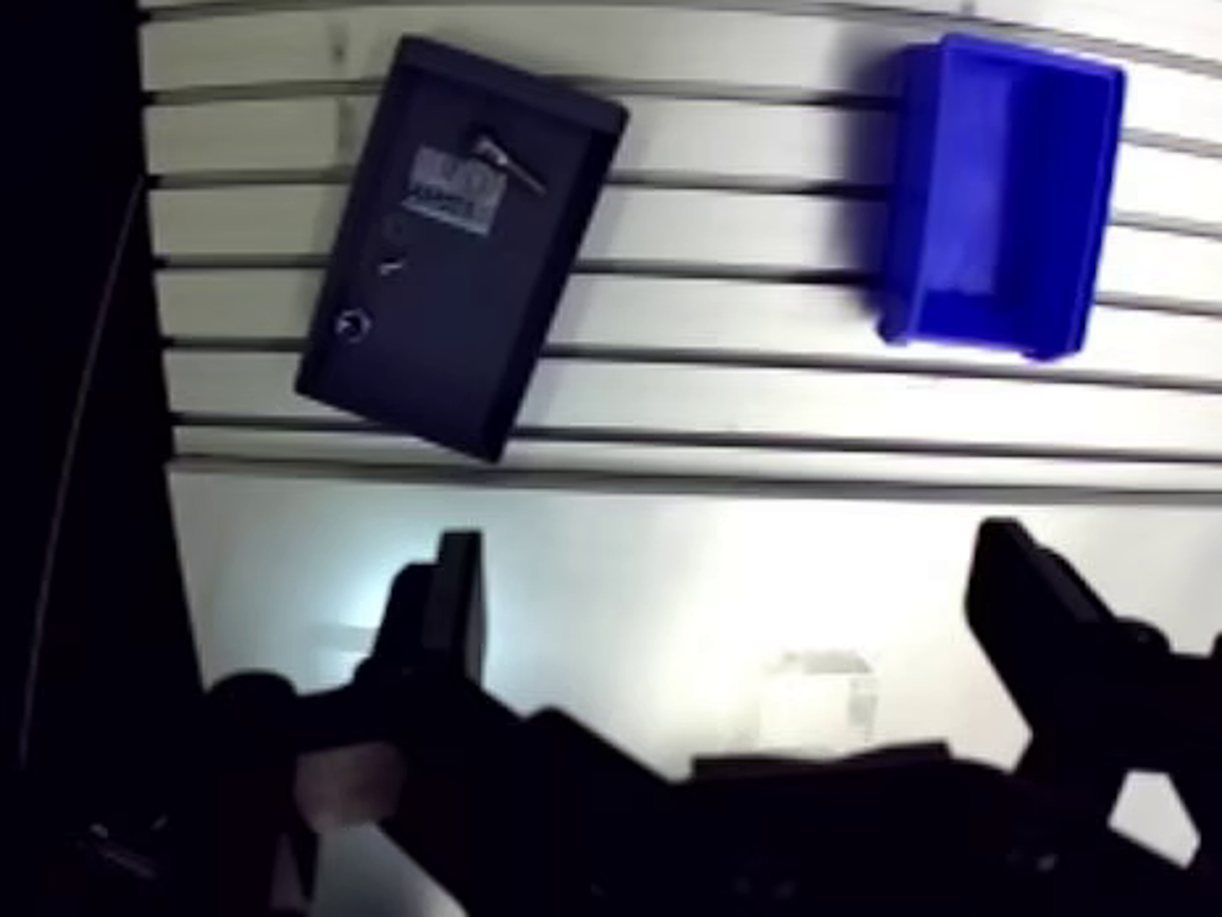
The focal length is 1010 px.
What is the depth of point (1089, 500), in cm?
57.6
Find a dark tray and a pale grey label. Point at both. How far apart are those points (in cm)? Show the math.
Dark tray: pixel (458, 243), depth ≈ 54.8 cm
Pale grey label: pixel (453, 185), depth ≈ 53.6 cm
Difference across the image ≈ 3.0 cm
Depth difference = 54.8 − 53.6 = 1.2 cm
Distance = √(difference across the image² + depth difference²) = √(3.0² + 1.2²) = 3.2 cm
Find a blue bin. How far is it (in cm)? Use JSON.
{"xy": [1010, 106], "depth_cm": 50.3}
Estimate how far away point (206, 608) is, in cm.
63.8
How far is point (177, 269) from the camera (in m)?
0.573
